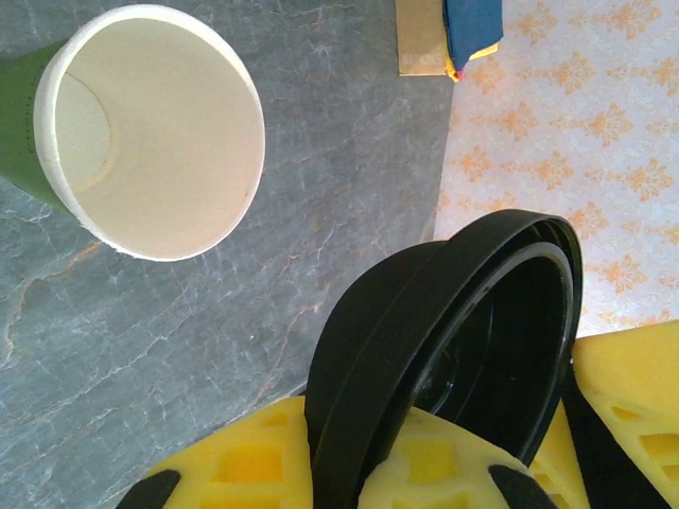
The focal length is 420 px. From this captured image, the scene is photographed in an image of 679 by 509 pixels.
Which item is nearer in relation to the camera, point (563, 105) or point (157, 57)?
point (157, 57)

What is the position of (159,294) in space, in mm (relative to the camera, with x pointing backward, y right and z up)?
(-285, -120, -27)

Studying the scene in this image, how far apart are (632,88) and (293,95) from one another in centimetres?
51.4

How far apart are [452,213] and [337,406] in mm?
725

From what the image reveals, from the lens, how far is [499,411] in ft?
0.407

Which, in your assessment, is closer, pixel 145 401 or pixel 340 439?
pixel 340 439

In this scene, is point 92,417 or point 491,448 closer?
point 491,448

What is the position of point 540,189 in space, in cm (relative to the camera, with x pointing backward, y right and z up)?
(-66.4, 33.0, 10.6)

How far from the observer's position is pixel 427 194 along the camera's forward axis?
65.2cm

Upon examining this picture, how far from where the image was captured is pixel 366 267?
0.531m

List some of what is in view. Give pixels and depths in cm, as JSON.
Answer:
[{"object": "paper cup", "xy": [148, 133], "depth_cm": 21.0}]

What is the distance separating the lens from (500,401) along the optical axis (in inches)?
4.91

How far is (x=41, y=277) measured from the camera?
22.2 cm

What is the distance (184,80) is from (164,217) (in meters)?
0.058

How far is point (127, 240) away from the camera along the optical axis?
0.478ft

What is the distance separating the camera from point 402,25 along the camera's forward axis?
18.27 inches

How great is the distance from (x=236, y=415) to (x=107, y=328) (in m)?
0.165

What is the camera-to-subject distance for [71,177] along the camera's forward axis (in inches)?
8.50
